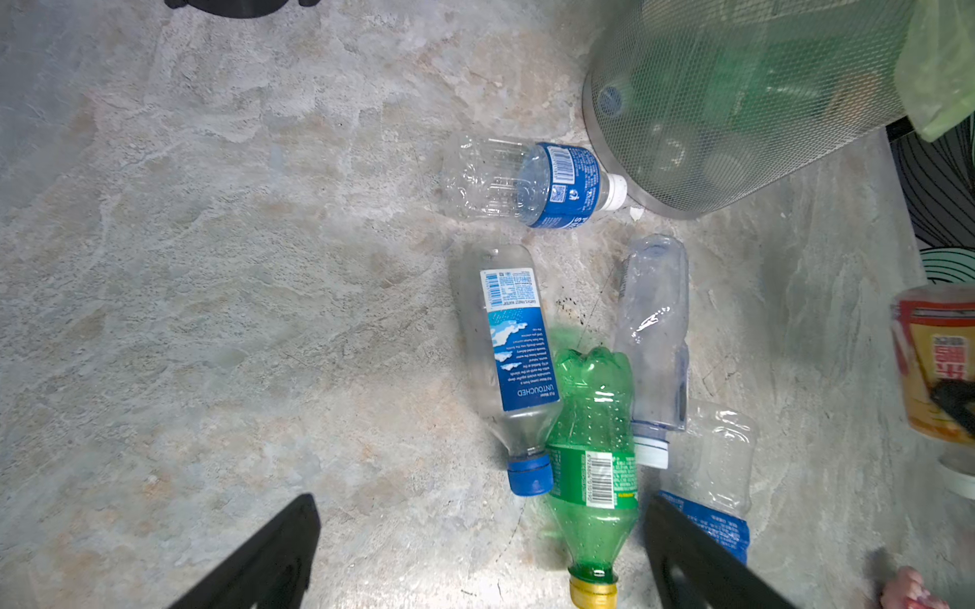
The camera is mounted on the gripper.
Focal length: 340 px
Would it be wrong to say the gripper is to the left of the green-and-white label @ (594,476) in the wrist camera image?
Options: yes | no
no
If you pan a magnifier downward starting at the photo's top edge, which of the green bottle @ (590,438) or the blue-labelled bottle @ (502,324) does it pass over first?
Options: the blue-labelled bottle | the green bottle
the blue-labelled bottle
